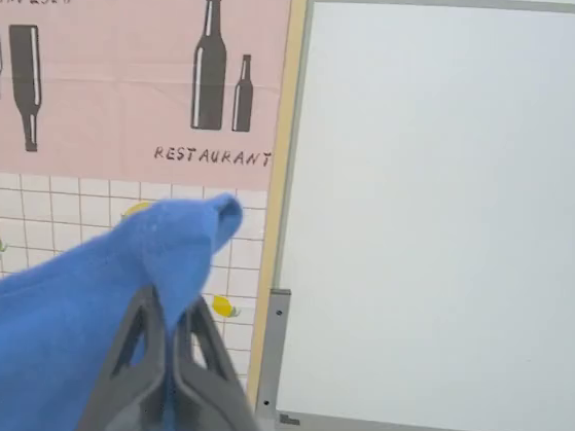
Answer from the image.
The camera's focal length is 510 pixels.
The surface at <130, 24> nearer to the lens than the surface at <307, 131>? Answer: yes
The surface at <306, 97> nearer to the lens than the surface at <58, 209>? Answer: no
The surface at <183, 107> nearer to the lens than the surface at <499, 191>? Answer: yes
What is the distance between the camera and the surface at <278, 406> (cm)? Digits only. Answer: 110.5
